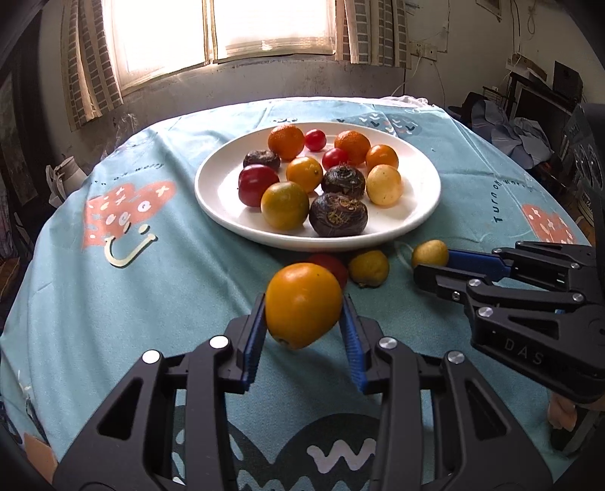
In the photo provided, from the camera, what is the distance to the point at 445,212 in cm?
20.8

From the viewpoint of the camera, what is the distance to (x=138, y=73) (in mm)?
677

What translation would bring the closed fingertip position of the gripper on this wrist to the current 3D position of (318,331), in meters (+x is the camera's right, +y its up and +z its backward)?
(0.007, -0.006, 0.034)

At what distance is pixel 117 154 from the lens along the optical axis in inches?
15.21

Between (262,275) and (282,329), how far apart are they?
2.88 inches

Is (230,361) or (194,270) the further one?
(194,270)

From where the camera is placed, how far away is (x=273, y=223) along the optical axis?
0.175 m

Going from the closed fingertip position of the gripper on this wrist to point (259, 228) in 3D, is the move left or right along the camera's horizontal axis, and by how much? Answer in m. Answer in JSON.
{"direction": "left", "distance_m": 0.036}

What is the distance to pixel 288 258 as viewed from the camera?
17.3 cm

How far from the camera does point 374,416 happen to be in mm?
96

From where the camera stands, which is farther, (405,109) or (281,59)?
(281,59)

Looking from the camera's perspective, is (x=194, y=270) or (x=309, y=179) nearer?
(x=194, y=270)

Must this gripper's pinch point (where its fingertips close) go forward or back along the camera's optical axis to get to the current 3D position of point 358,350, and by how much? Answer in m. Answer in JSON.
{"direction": "back", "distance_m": 0.053}

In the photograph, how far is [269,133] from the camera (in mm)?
308

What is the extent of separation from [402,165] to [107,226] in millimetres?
368

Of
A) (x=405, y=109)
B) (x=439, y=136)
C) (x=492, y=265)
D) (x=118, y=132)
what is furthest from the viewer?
(x=118, y=132)

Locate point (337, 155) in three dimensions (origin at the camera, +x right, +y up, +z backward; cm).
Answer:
(3.8, 9.2, -24.0)

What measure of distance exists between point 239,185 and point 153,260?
0.342 feet

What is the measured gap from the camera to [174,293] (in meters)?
0.156

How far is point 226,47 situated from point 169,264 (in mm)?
1025

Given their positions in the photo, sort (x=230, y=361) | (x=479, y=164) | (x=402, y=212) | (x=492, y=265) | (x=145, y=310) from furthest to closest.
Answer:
(x=479, y=164) → (x=402, y=212) → (x=145, y=310) → (x=492, y=265) → (x=230, y=361)

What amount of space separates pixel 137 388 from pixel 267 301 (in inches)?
2.73

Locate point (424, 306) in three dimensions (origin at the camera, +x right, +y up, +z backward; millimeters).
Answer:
(87, -48, -144)

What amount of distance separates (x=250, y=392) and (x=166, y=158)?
334mm

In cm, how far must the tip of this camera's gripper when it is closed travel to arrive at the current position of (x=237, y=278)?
5.7

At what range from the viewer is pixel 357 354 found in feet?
0.251

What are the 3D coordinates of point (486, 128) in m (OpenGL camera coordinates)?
(0.844, 0.511, -0.724)
